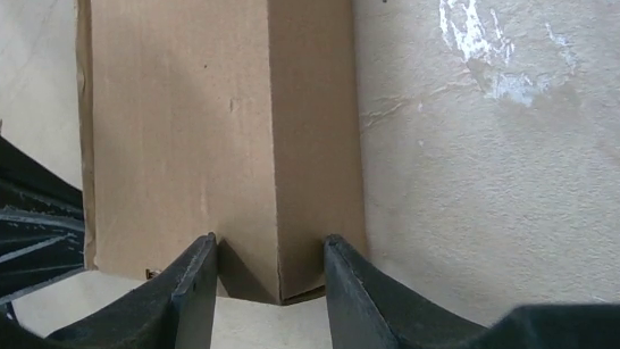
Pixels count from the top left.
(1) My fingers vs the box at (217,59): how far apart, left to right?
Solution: 1.6 cm to the left, more or less.
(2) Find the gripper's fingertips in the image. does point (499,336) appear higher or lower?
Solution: In the image, point (499,336) appears lower than the gripper's fingertips.
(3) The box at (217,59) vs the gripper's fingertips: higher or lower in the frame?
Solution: In the frame, the box at (217,59) appears higher than the gripper's fingertips.
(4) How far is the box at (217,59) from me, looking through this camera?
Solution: Maybe 15.0 cm.
